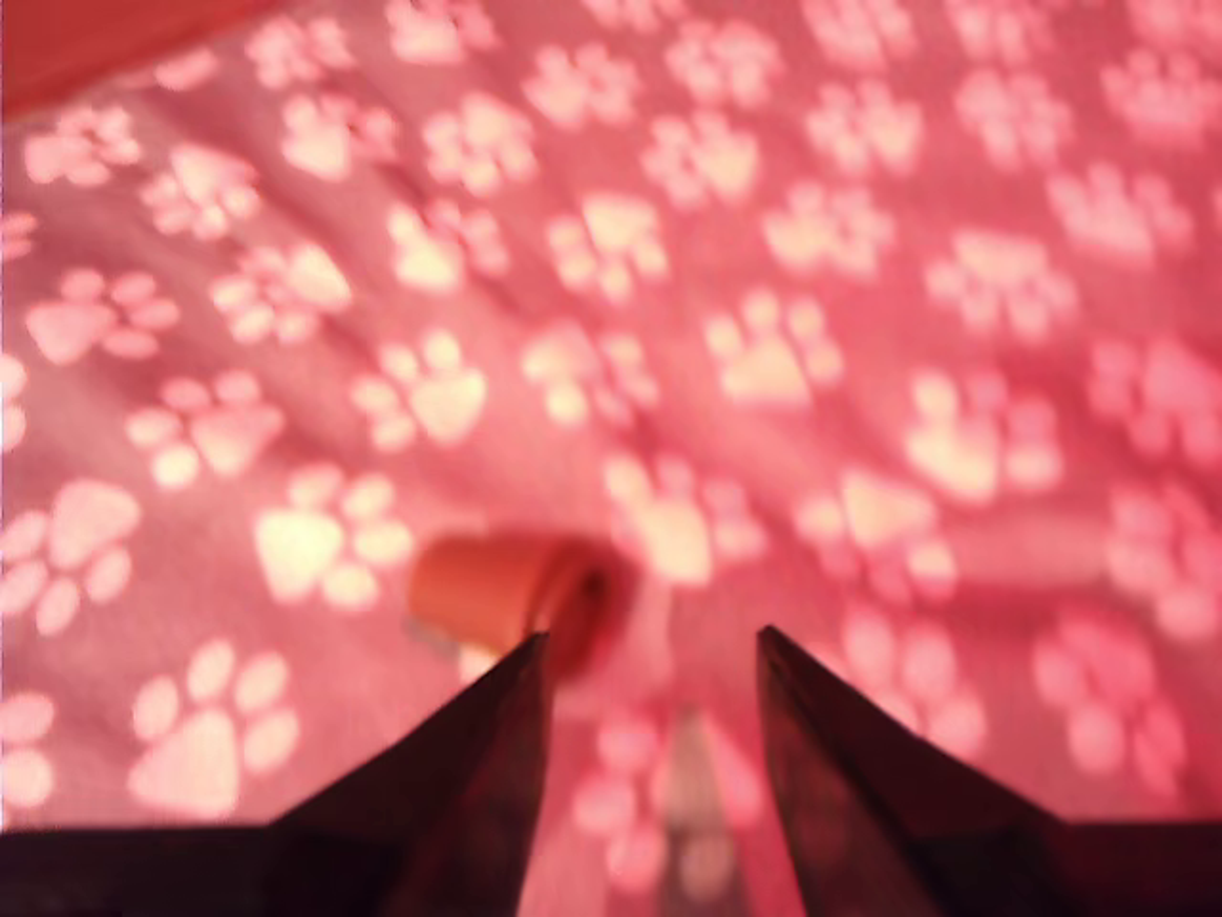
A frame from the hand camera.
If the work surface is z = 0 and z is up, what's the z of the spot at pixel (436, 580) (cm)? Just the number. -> 1.8
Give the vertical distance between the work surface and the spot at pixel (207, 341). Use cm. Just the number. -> 0.0
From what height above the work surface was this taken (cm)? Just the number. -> 16.6
